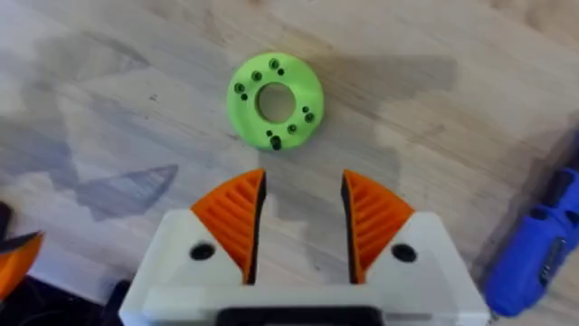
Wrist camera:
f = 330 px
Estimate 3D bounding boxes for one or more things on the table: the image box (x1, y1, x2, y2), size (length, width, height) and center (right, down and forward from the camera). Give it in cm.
1. green ring: [227, 53, 324, 150]; [8.7, 8.6, 2.1]; [-1.3, -5.8, 31.2] cm

